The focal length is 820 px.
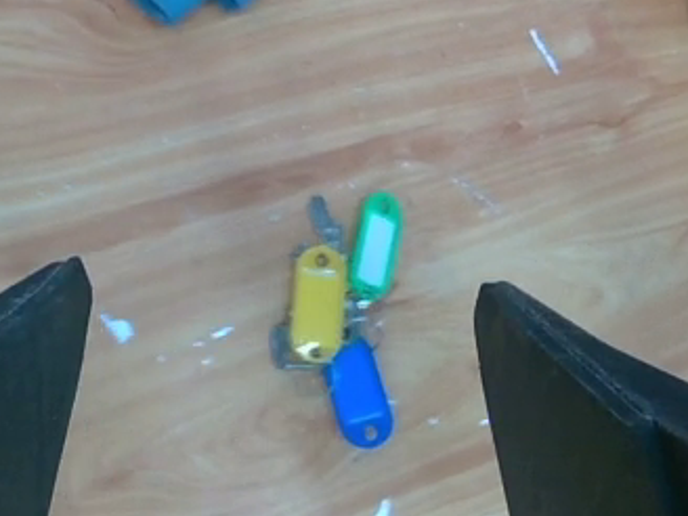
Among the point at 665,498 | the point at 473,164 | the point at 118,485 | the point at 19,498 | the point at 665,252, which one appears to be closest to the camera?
the point at 665,498

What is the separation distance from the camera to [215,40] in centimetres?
35.6

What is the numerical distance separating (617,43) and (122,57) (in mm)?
262

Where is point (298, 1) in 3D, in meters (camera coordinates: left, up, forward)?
(0.021, 0.120, 0.374)

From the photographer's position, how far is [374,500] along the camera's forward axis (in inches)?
13.78

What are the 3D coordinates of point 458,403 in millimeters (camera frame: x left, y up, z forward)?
(-49, -63, 371)

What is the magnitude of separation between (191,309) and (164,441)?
5.3 cm

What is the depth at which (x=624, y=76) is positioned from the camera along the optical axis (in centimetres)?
43.7

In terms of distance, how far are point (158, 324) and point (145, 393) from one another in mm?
27

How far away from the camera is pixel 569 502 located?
0.105 metres

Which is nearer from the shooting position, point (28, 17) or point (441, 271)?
point (28, 17)

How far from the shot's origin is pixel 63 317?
13.3 cm

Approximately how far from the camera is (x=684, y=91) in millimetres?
452

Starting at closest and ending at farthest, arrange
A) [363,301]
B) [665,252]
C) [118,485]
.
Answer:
[118,485]
[363,301]
[665,252]

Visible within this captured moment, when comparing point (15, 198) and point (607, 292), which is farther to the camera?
point (607, 292)

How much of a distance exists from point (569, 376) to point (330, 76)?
0.289 m

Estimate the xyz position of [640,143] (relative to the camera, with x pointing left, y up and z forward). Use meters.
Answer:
(-0.153, 0.060, 0.434)

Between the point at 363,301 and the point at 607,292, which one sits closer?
the point at 363,301

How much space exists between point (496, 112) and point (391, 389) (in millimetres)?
145

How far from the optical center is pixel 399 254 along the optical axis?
14.65 inches

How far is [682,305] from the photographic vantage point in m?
0.426

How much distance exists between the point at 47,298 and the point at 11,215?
0.682 feet

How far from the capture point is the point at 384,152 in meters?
0.378
